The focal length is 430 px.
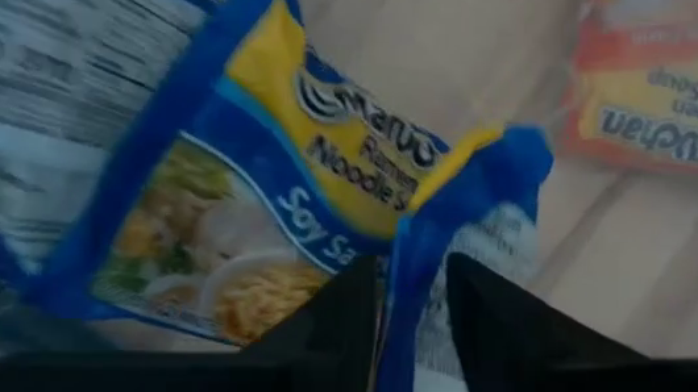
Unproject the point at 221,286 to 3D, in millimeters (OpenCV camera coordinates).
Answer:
(-42, 30, 143)

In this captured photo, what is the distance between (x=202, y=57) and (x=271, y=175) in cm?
4.0

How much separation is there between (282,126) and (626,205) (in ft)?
0.625

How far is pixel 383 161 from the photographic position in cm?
15.2

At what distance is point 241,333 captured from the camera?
0.491 ft

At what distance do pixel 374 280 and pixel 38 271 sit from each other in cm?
9.7

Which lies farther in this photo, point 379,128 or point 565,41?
point 565,41

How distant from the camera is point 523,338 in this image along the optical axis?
62 millimetres

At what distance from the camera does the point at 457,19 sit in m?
0.218

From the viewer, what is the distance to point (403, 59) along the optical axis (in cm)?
21.8

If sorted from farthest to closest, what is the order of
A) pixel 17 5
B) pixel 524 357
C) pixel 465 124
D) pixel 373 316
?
pixel 465 124, pixel 17 5, pixel 373 316, pixel 524 357

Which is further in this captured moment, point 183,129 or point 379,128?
point 379,128

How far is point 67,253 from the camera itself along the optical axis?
124 millimetres

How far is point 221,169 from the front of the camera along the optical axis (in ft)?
0.444

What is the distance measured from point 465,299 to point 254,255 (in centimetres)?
8.0

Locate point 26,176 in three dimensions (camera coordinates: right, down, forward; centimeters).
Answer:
(-8.5, -0.5, 11.8)

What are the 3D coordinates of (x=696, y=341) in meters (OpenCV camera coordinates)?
(0.190, 0.080, 0.218)

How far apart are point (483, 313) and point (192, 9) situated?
127 millimetres

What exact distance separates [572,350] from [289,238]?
10.2 centimetres

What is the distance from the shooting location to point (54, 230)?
12.3cm

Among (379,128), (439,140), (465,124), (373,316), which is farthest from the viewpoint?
(465,124)

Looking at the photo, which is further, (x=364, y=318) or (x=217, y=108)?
(x=217, y=108)

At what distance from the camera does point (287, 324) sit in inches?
2.69
